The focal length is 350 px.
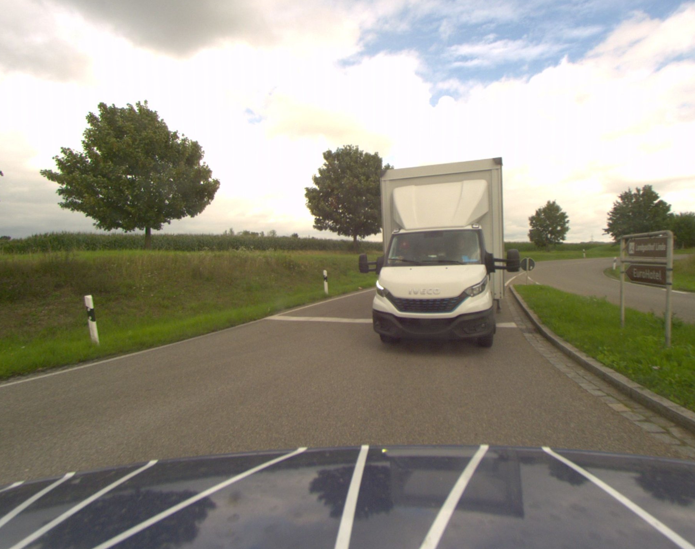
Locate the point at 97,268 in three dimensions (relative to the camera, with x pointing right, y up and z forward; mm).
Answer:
(-7424, 197, 10972)

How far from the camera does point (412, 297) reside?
5.88 m

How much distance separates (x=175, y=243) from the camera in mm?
33432

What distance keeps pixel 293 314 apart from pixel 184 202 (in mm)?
16094

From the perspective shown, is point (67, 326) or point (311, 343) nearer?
point (311, 343)

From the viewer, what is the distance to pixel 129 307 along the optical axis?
10473 mm

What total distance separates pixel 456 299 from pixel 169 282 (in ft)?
34.1

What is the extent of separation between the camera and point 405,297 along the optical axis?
6.08 m

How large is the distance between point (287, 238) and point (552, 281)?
30.9 m

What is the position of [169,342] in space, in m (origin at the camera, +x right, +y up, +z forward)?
(-3.66, -1.42, 7.57)

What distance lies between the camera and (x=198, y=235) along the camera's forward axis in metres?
36.7

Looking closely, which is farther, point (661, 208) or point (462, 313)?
point (661, 208)

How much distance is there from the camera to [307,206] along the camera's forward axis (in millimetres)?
33142

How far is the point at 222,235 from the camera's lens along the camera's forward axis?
1564 inches

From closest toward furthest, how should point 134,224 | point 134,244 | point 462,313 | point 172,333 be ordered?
point 462,313, point 172,333, point 134,224, point 134,244

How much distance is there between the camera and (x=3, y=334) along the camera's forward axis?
8083 mm

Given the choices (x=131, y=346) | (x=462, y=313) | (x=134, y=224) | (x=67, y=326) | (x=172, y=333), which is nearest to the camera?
(x=462, y=313)

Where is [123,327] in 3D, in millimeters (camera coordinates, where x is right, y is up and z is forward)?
(-5714, -1357, 9413)

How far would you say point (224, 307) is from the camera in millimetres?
12338

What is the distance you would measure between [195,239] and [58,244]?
9905 mm

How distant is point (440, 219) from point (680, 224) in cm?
8183

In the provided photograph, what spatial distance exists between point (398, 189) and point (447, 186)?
3.65 feet
